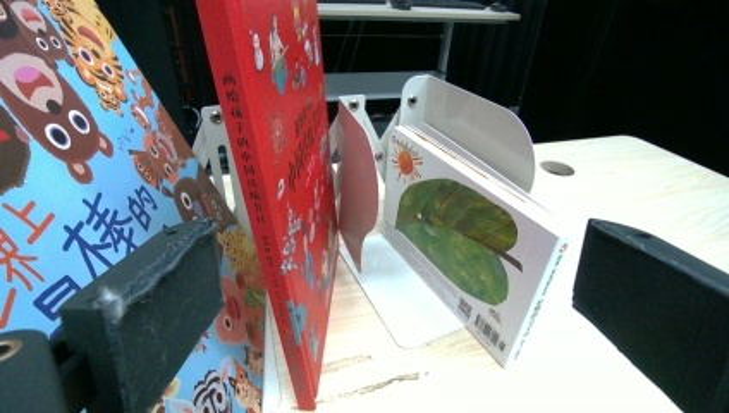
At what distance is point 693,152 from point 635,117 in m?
0.259

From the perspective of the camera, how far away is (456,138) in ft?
0.980

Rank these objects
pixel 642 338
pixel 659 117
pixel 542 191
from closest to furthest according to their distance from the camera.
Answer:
pixel 642 338
pixel 542 191
pixel 659 117

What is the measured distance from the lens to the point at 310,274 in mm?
233

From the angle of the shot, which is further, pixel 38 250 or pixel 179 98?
pixel 179 98

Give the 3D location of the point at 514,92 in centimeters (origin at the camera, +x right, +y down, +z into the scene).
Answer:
(109.7, -82.1, 267.5)

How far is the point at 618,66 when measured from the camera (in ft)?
5.073

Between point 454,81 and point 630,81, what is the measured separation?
114.0cm

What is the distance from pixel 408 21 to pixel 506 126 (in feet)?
6.798

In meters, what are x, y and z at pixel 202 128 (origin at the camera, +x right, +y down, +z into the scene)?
(-0.117, -0.057, 0.271)

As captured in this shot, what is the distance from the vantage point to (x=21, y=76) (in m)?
0.147

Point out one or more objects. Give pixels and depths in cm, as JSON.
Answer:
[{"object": "white metal bookend", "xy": [465, 124], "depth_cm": 28.5}, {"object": "small leaf-cover book", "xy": [465, 233], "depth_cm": 28.3}, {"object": "blue animal-cover book", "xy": [78, 188], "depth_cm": 15.5}]

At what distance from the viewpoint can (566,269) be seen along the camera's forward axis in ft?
1.241

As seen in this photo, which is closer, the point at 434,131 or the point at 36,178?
the point at 36,178

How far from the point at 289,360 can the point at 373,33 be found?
2.107 m

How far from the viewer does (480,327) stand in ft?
0.965

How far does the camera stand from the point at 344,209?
1.078ft

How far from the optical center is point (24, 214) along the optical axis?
127 mm
